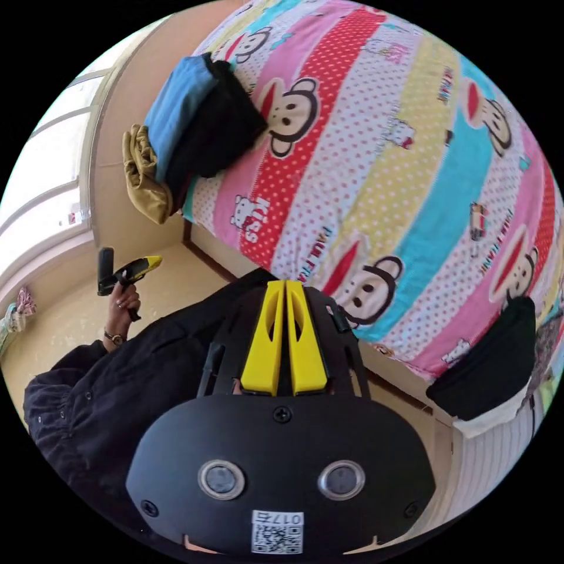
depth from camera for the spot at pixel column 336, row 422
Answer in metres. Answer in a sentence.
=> The range from the camera to the spot at pixel column 336, row 422 is 0.042 metres.
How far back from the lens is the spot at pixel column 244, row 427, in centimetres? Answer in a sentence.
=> The z-distance from the camera to the spot at pixel column 244, row 427 is 4.1 centimetres.
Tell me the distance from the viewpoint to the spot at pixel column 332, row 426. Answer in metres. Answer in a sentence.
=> The spot at pixel column 332, row 426 has a depth from the camera of 0.041 metres.
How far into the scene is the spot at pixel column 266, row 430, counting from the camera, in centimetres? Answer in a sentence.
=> From the lens, the spot at pixel column 266, row 430 is about 4.0 centimetres away.
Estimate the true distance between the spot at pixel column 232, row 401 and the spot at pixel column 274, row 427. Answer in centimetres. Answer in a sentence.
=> The distance separating the spot at pixel column 232, row 401 and the spot at pixel column 274, row 427 is roughly 1.7 centimetres.
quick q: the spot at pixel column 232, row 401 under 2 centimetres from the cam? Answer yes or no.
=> no
